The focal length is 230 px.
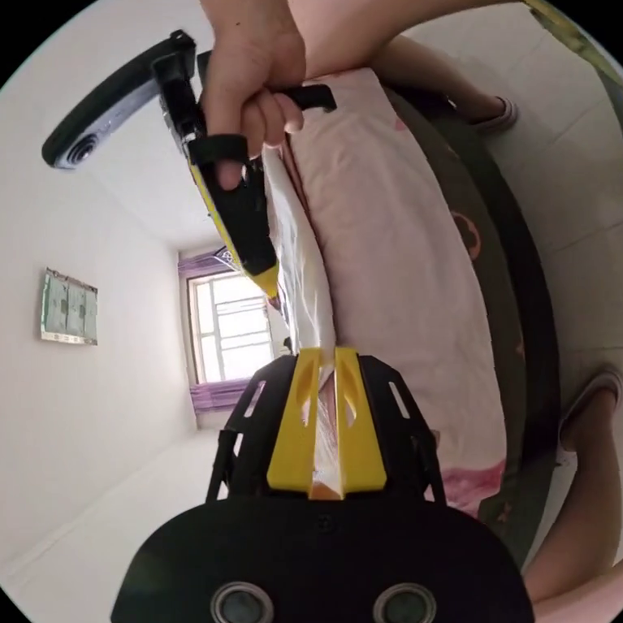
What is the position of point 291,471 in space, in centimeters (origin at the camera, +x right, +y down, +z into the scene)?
(-0.7, 4.8, 5.9)

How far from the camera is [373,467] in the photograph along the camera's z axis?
59mm

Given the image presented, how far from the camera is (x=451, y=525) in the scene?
0.03m

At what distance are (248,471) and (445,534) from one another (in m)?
0.06

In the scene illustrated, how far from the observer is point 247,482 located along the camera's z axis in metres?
0.05

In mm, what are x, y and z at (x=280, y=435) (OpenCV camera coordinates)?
(-11, 42, 71)

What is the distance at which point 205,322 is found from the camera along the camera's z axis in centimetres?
486.3

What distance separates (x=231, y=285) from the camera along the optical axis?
5.08 m

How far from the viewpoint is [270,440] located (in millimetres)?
69

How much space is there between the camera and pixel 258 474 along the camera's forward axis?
0.06 m

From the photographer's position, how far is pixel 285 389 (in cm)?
9.2

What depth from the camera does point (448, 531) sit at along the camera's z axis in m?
0.03

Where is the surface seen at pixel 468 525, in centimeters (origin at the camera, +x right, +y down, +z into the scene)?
(4.1, 5.3, 3.2)

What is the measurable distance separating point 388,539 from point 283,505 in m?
0.03
